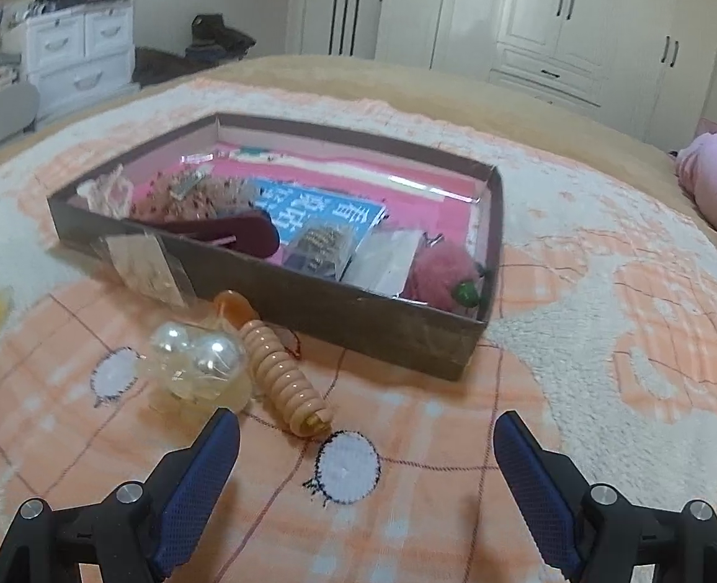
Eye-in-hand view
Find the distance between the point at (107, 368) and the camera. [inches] 6 in
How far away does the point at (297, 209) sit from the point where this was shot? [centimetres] 28 cm
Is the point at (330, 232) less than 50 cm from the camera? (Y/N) Y
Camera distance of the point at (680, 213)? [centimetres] 50 cm
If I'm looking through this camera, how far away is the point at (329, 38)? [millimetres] 2784 mm
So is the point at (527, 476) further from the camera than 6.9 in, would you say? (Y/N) N
